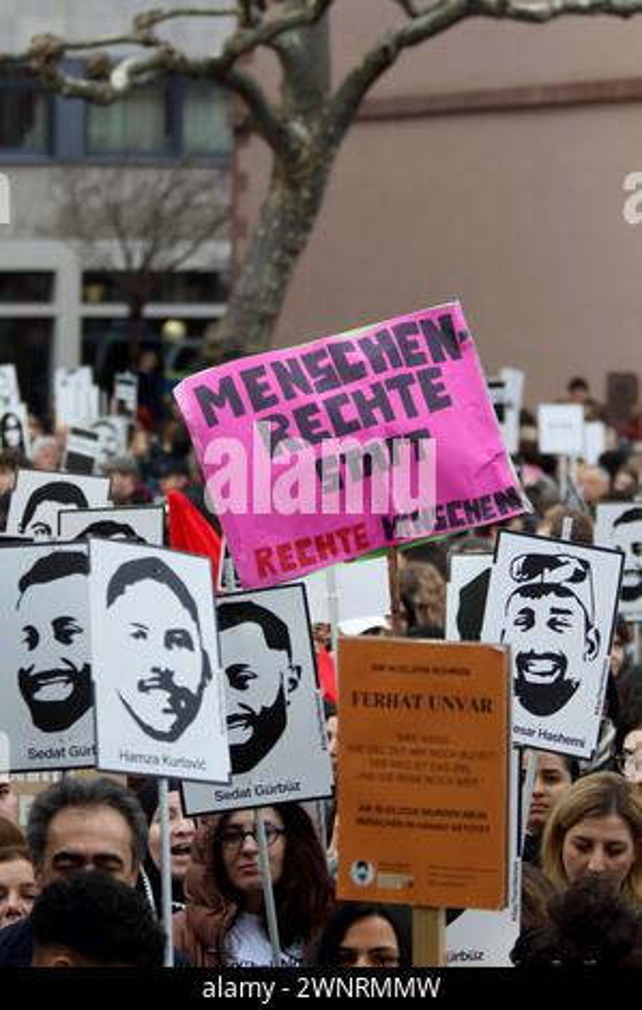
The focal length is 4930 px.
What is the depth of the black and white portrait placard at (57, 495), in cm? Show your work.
Edge pixels: (10, 495), (110, 504)
Actual size ≈ 36.7 cm
Apparent size = sqrt((110 - 10)^2 + (504 - 495)^2) = 100 px
Distance from the camera = focal length * actual size / apparent size = 4930 * 36.7 / 100 = 1809.3 cm
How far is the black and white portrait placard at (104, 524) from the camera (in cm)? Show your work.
Edge pixels: (58, 526), (164, 526)
Actual size ≈ 34.0 cm
Apparent size = 164 - 58 = 106 px
Distance from the camera = focal length * actual size / apparent size = 4930 * 34.0 / 106 = 1581.3 cm
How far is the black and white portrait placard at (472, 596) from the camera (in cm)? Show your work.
Edge pixels: (472, 552), (463, 641)
Actual size ≈ 27.8 cm
Apparent size = sqrt((472 - 463)^2 + (641 - 552)^2) = 89 px
Distance from the camera = focal length * actual size / apparent size = 4930 * 27.8 / 89 = 1539.9 cm
